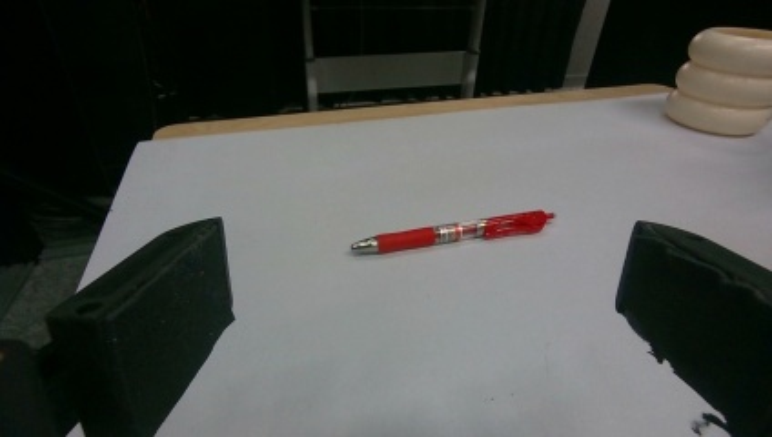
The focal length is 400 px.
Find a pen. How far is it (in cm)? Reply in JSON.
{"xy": [521, 223], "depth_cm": 27.5}
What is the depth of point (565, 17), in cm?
232.1
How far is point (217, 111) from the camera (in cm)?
179.5
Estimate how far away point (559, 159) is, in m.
0.381
